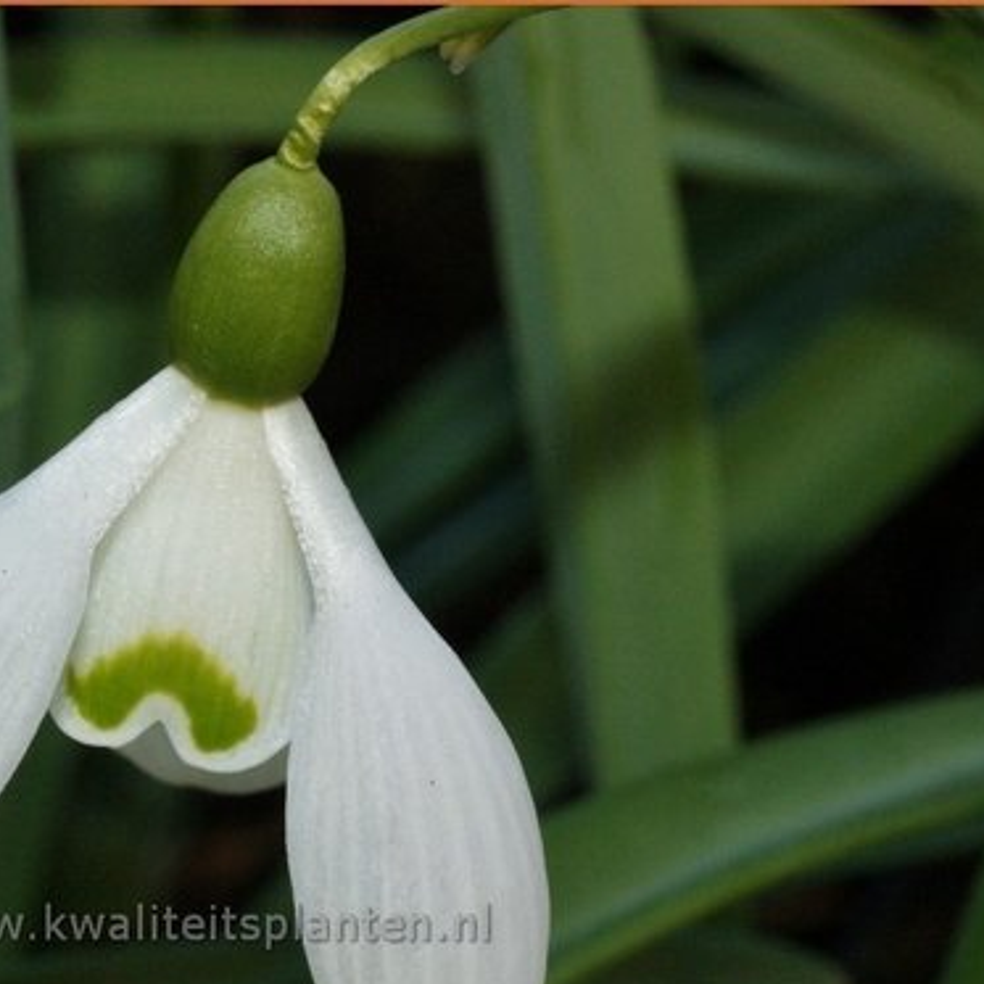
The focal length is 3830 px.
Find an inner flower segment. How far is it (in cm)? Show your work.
Pixel: (193, 613)
Edges: (162, 776), (236, 407)
Size in pixels = √((236 − 162)² + (776 − 407)²) = 376 px
Actual size ≈ 1.2 cm
Depth = focal length × actual size / size in pixels = 3830 × 1.2 / 376 = 12.2 cm
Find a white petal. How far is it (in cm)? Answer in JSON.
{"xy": [404, 827], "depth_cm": 11.1}
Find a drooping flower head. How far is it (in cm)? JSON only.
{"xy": [167, 674], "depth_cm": 11.9}
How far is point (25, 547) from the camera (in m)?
0.11
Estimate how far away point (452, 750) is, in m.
0.11
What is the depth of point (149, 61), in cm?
17.4
